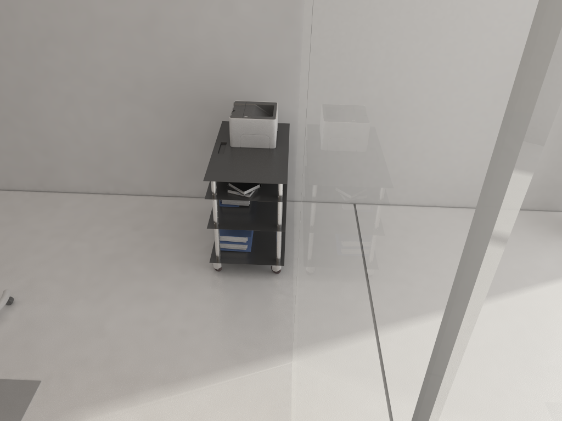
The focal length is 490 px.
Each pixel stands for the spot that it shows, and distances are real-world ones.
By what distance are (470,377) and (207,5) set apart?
391cm

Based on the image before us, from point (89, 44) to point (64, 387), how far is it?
8.48 ft

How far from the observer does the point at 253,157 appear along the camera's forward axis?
3573 mm

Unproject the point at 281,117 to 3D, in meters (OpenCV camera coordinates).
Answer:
(0.01, -0.80, 4.18)

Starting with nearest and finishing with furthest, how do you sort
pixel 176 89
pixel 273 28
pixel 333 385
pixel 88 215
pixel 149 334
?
1. pixel 333 385
2. pixel 149 334
3. pixel 273 28
4. pixel 176 89
5. pixel 88 215

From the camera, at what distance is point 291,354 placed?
3155 millimetres

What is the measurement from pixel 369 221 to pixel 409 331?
0.51ft

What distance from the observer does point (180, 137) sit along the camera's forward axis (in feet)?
14.2

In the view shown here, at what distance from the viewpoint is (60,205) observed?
4.49 metres

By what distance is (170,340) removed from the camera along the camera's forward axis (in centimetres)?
323

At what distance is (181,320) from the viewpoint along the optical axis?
11.1 feet

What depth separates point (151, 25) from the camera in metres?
3.78

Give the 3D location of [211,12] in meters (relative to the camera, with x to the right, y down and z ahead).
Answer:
(-0.53, -1.51, 3.72)

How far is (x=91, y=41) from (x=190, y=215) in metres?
1.65

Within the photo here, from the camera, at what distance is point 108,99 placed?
4.14 metres

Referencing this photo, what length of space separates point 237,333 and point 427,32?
3186 mm

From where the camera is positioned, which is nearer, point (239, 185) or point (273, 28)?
point (239, 185)

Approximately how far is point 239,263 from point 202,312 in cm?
46

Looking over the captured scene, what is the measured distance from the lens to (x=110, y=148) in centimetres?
440

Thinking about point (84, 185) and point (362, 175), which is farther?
point (84, 185)

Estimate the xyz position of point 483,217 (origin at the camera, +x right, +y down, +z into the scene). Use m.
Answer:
(0.08, 0.00, 0.19)

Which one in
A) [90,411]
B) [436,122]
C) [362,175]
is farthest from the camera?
[90,411]

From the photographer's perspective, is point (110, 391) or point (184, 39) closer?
point (110, 391)
